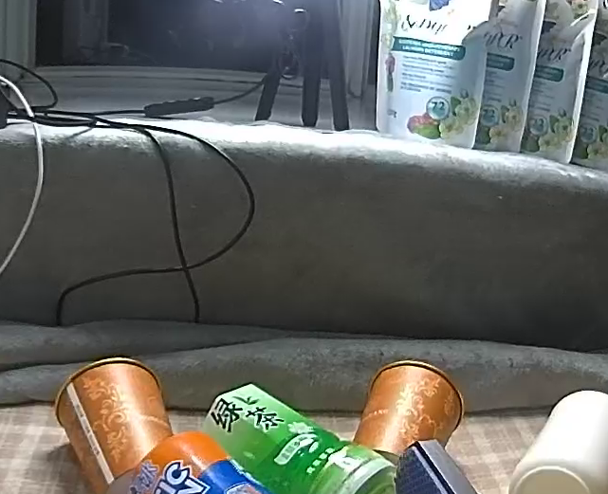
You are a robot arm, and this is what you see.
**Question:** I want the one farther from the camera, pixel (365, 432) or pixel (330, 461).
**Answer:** pixel (365, 432)

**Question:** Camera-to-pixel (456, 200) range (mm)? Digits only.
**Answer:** 462

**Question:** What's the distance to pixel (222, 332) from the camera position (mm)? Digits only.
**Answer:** 447

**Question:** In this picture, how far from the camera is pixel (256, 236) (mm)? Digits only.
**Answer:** 441

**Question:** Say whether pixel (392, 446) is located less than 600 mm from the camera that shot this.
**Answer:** yep

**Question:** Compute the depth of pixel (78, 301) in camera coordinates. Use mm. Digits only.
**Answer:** 431

